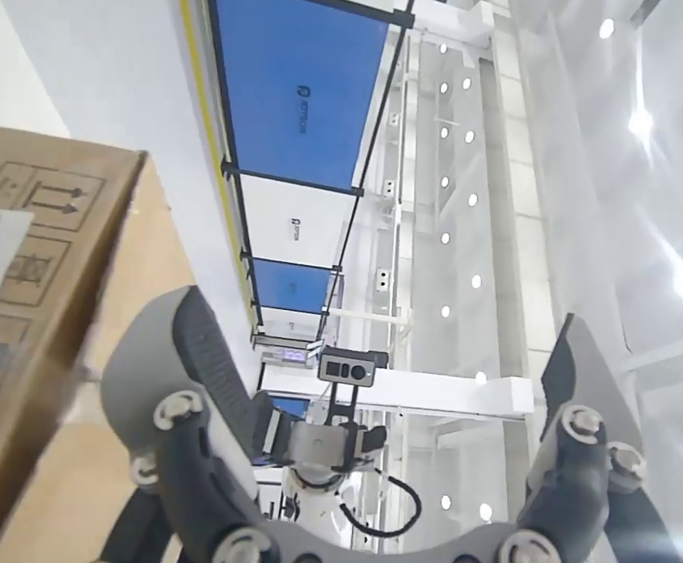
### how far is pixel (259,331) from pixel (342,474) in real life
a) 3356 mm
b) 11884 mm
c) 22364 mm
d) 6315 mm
d)

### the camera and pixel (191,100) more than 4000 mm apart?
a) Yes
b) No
b)

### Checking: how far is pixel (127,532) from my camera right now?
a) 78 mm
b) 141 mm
a)

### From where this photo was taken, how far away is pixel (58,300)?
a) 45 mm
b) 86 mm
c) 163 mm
c)

